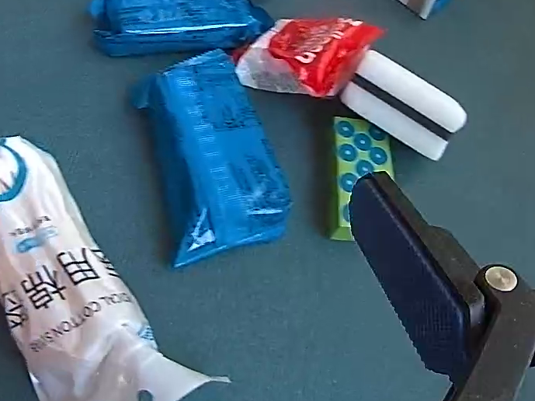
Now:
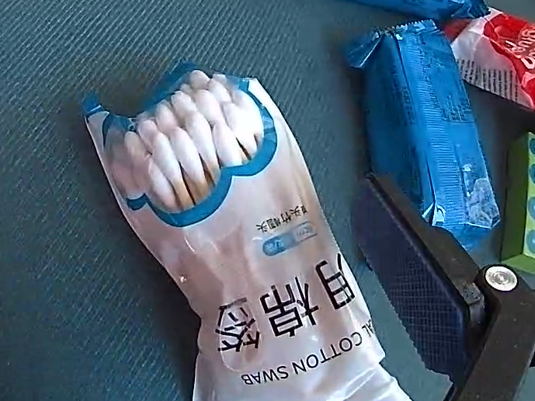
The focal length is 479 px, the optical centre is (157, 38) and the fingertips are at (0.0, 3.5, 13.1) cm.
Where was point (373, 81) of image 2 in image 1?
[154, 116]
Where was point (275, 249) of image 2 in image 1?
[26, 247]
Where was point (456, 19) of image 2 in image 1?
[247, 40]
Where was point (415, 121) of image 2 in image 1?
[183, 139]
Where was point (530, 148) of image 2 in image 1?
[338, 131]
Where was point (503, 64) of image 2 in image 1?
[285, 66]
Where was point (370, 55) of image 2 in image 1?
[148, 95]
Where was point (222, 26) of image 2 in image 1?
[35, 101]
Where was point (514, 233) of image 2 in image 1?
[333, 210]
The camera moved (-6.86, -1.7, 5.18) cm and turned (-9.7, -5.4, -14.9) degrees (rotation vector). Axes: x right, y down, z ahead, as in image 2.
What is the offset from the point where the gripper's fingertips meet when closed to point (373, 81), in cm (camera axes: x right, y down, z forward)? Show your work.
In image 1: (154, 116)
Lens distortion: too large to triangulate
Depth ~ 17.1 cm
Right of the camera ~ 8.3 cm
Down from the camera ~ 1.7 cm
Offset = (right, down, depth) - fingertips = (8.3, 1.7, 17.1) - (0.0, 3.5, 13.1) = (8.3, -1.8, 4.0) cm
If I closed now, would that point be between the fingertips? no
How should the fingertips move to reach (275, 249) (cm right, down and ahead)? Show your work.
In image 1: (26, 247)
Lens distortion: too large to triangulate
Depth ~ 10.1 cm
Right of the camera ~ 2.7 cm
Down from the camera ~ 4.9 cm
Offset = (right, down, depth) - fingertips = (2.7, 4.9, 10.1) - (0.0, 3.5, 13.1) = (2.7, 1.4, -3.0) cm
If I closed now, would that point be between the fingertips? maybe
